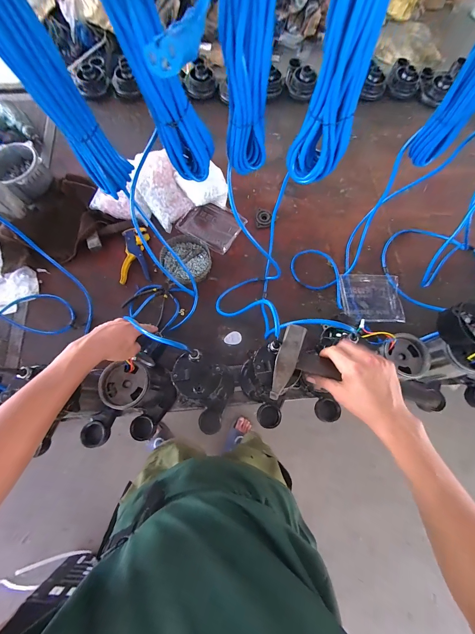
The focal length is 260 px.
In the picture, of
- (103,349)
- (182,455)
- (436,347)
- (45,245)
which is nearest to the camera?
(103,349)

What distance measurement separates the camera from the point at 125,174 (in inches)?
15.86

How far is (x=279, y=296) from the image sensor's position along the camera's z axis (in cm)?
74.3

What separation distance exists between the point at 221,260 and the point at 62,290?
18.73 inches

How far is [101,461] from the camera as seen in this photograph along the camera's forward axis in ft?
4.879

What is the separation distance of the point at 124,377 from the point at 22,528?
1.440m

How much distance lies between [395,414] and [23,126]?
1.279 meters

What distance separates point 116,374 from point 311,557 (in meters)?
0.440

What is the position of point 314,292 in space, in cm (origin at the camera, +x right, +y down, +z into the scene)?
(22.4, -7.2, 75.6)

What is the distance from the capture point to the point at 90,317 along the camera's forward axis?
0.696m

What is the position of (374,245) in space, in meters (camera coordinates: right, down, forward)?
(0.423, -0.221, 0.800)

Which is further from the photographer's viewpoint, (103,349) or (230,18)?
(103,349)

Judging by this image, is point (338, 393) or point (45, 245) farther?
point (45, 245)

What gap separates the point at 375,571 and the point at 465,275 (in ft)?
3.821

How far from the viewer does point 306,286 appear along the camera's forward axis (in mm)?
755

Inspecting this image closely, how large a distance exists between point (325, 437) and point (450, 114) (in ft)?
4.207

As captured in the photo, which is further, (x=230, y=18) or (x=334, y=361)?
(x=334, y=361)

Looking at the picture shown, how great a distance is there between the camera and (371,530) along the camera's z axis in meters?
1.074

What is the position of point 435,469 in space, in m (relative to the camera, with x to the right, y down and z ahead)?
(0.240, 0.184, 0.315)

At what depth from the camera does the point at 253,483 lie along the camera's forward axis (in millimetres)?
466

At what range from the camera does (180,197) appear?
30.48 inches

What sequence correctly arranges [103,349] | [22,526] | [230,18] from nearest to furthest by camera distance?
1. [230,18]
2. [103,349]
3. [22,526]

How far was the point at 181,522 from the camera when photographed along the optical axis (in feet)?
1.185
